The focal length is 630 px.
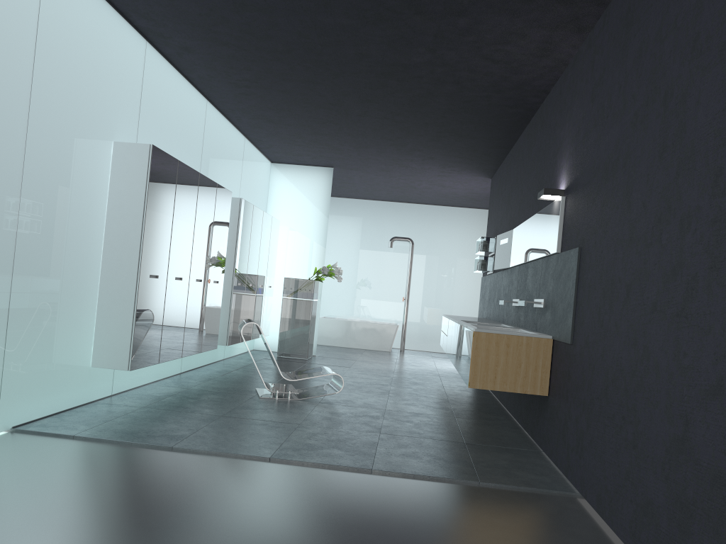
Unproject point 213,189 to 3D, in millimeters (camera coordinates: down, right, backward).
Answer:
(-1232, -1910, -8044)

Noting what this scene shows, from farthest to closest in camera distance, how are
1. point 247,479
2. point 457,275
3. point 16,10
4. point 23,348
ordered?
1. point 457,275
2. point 23,348
3. point 16,10
4. point 247,479

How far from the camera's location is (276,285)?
1256cm

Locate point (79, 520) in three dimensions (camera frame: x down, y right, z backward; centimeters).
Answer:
(124, -149, -331)

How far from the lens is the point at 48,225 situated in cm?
519

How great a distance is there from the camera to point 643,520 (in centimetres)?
339

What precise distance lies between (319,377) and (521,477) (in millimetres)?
4913

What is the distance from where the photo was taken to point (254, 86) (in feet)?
26.0

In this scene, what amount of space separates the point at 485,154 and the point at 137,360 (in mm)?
6559

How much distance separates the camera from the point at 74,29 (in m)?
5.31

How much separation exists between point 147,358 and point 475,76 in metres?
4.60

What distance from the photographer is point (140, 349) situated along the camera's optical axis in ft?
20.5

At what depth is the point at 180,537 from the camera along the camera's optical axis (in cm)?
321

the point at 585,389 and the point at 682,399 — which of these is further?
the point at 585,389

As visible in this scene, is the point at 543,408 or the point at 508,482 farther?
the point at 543,408

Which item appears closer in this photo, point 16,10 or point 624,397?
point 624,397

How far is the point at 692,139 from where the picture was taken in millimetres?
3213

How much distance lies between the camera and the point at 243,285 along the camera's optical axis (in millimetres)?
9885

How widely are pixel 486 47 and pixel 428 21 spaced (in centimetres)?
75

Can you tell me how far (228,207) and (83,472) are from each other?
5178mm

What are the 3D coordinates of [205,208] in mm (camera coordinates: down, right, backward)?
(-956, -1954, -7788)

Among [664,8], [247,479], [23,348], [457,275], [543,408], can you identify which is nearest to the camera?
[664,8]

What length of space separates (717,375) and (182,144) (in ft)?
22.3
